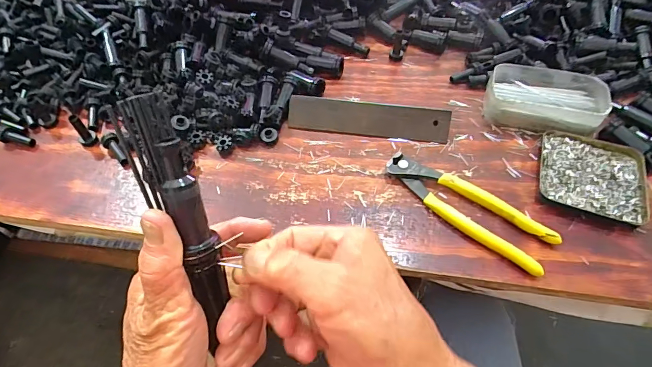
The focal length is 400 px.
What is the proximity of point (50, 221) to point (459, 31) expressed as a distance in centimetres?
51.8

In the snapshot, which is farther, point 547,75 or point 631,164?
point 547,75

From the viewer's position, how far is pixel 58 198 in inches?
15.59

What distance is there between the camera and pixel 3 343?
0.980m

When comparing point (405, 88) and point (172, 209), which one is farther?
point (405, 88)

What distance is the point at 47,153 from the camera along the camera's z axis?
0.431 meters

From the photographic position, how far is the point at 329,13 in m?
0.554

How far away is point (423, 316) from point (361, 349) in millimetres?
36

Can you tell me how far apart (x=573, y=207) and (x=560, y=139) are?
0.250 feet

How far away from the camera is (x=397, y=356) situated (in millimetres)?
186

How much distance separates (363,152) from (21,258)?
115.0cm

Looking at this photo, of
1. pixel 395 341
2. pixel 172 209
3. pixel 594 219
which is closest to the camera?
pixel 395 341

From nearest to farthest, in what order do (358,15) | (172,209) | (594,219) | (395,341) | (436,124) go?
(395,341)
(172,209)
(594,219)
(436,124)
(358,15)

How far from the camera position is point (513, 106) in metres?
0.417

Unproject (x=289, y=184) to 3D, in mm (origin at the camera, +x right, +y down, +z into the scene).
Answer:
(-37, 1, 404)

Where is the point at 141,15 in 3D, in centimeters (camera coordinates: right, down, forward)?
(-22.9, -20.8, 49.4)

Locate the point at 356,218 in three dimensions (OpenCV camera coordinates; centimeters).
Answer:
(3.0, 3.3, 38.0)

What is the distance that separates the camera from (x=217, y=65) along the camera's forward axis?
18.27 inches

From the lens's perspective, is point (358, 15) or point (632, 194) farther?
point (358, 15)

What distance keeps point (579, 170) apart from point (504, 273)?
146 mm

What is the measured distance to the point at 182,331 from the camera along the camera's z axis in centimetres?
20.9

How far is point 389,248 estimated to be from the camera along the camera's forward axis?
36.7cm

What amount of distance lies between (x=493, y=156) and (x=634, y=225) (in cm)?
13.7
